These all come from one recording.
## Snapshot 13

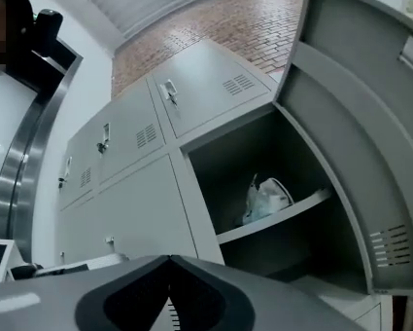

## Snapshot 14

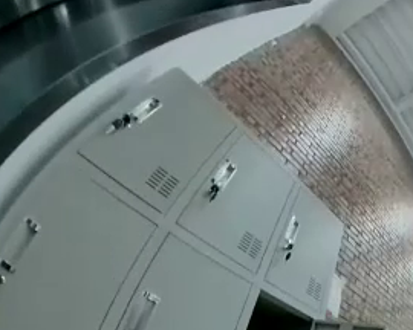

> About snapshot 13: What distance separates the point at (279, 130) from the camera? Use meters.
0.366 m
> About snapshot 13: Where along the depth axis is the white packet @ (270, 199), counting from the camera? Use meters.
0.301 m
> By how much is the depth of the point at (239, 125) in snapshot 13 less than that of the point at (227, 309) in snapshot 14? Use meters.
0.167 m
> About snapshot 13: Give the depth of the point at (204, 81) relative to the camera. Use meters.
0.418 m
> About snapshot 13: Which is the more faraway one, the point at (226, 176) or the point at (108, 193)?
the point at (226, 176)
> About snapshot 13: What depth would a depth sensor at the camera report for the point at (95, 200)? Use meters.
0.353 m
